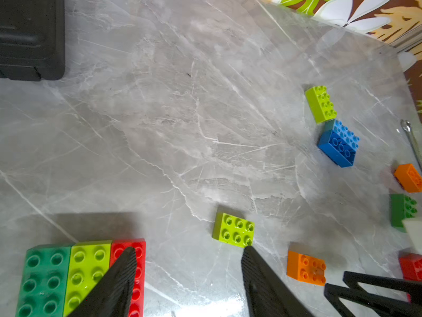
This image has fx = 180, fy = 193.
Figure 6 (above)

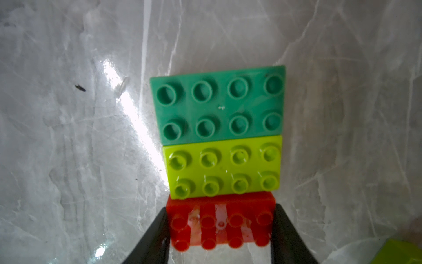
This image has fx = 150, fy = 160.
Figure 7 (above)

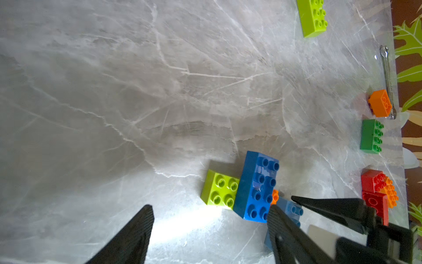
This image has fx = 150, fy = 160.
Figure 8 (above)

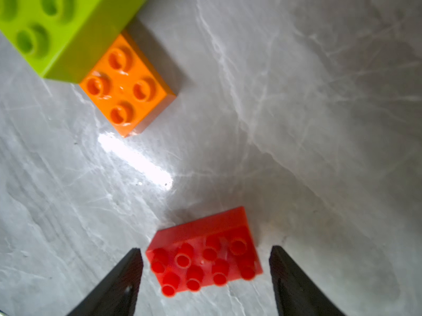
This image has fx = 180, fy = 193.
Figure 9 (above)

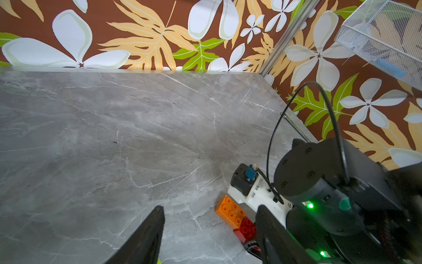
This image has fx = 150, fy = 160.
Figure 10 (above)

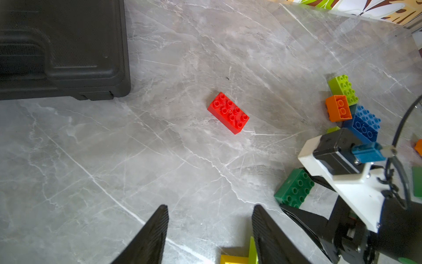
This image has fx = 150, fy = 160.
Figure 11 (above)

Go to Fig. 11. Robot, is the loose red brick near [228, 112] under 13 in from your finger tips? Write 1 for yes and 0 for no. 1
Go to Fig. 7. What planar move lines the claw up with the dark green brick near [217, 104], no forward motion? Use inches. Right 0.1 in and up 2.7 in
